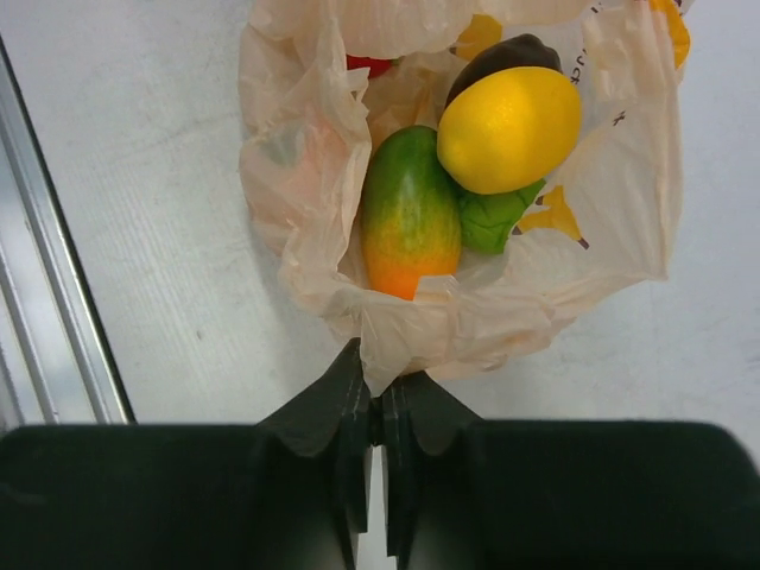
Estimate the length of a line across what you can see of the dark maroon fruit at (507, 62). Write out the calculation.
True span ≈ 5.5 cm
Endpoints: (455, 79), (553, 48)
Span in pixels = √((553 - 455)² + (79 - 48)²) = 103 px
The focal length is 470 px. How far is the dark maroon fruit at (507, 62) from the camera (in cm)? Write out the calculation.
Depth = focal length · true span / span in pixels = 470 · 5.5 / 103 = 25.1 cm
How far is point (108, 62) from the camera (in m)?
0.341
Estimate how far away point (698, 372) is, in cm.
35.8
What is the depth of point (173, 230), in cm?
32.8
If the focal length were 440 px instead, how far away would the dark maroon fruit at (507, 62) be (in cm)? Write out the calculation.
Depth = focal length · true span / span in pixels = 440 · 5.5 / 103 = 23.5 cm
